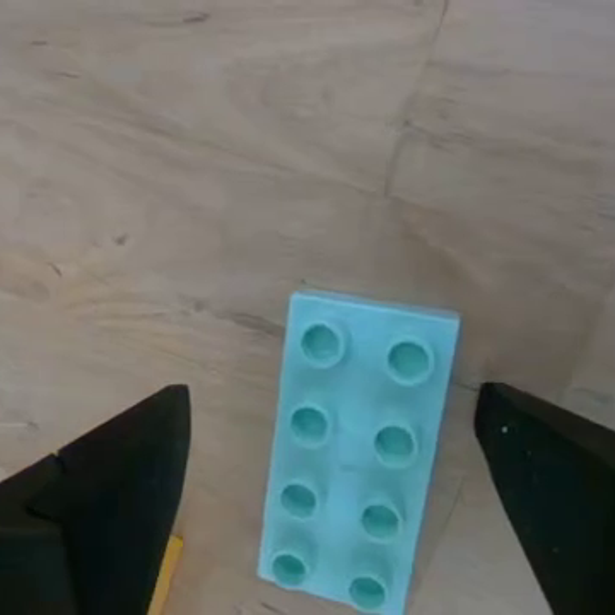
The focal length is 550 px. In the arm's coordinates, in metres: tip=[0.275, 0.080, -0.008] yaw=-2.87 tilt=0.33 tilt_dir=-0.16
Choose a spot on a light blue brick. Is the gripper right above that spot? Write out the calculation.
Light blue brick: pixel (368, 356)
Going straight down, the gripper lands at: (334, 404)
Offset right in the picture ≈ 0.008 m
Offset up in the picture ≈ 0.013 m
Picture right, in the arm's axes = (cos(yaw), sin(yaw)) = (cos(-2.87), sin(-2.87)) = (-0.963, -0.268)
Picture up, in the arm's axes = (-sin(yaw), cos(yaw)) = (0.268, -0.963)
Move = offset right × picture right + offset up × picture up = 0.008 × (-0.963, -0.268) + 0.013 × (0.268, -0.963) = (-0.004, -0.015) m
Target = tip + move = (0.275, 0.080) + (-0.004, -0.015) = (0.271, 0.065) m
Distance to move = √((-0.004)² + (-0.015)²) = 0.016 m
Lined up (within 0.02 m)? 0.016 < 0.02, so yes
